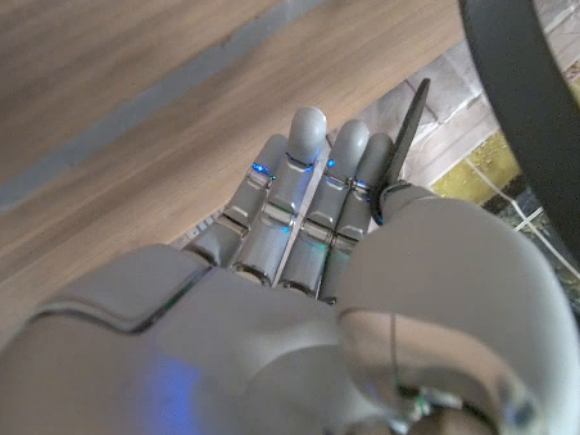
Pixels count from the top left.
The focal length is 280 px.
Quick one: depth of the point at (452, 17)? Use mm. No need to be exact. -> I'd say 357 millimeters.
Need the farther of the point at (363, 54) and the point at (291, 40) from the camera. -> The point at (363, 54) is farther.
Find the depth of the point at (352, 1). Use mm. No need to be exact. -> 216 millimeters or so.
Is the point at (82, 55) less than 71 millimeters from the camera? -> no
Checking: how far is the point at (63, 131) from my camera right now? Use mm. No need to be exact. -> The camera is 163 millimeters from the point at (63, 131).
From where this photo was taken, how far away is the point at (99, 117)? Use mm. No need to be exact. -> Depth: 169 millimeters.
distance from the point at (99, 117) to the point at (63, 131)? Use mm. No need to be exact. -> It comes to 19 millimeters.
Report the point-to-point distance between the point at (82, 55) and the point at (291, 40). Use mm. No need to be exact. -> approx 132 millimeters
